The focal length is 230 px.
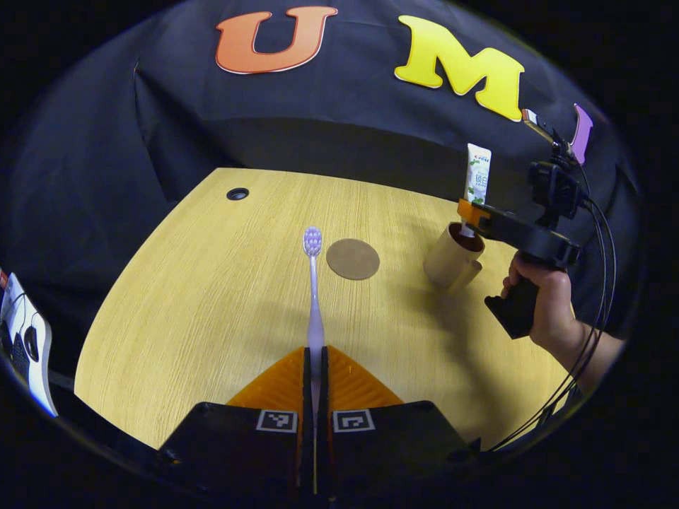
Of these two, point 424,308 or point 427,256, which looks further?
point 427,256

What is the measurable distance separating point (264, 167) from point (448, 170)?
0.548 m

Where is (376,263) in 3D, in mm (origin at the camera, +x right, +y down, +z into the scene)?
(63, 17, 373)

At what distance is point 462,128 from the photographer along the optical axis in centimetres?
44.7

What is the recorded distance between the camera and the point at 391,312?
0.989ft

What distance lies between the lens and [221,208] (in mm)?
410

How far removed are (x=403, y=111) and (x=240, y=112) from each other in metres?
0.423

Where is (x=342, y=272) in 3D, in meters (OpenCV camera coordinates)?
(0.005, 0.032, 0.345)

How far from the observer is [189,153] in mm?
522

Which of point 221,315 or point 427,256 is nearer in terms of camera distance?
point 221,315

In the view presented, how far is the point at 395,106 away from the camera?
0.436 m

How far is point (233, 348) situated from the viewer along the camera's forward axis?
22.5cm

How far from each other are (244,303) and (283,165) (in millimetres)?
491

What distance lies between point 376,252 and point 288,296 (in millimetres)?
182

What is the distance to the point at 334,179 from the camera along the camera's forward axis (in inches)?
23.37

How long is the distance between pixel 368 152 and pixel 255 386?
2.015 feet

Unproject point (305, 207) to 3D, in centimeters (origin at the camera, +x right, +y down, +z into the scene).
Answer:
(-7.2, -11.4, 46.2)

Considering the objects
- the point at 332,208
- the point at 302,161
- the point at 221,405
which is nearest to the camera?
the point at 221,405

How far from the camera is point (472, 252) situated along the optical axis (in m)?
0.299

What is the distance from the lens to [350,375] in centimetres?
10.9

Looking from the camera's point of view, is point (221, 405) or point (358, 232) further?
point (358, 232)

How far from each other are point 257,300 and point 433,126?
0.608m

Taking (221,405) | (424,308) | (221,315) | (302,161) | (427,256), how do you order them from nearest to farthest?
1. (221,405)
2. (221,315)
3. (424,308)
4. (427,256)
5. (302,161)
